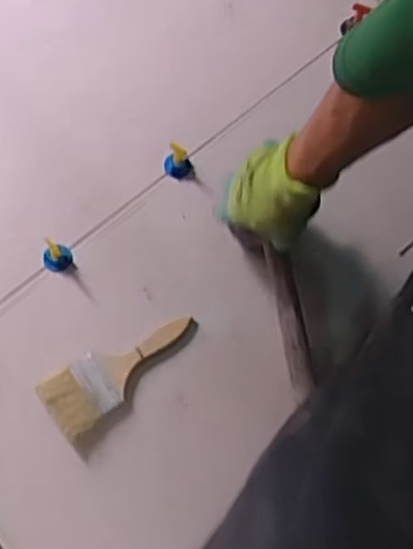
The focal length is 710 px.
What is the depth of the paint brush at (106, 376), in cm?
78.2
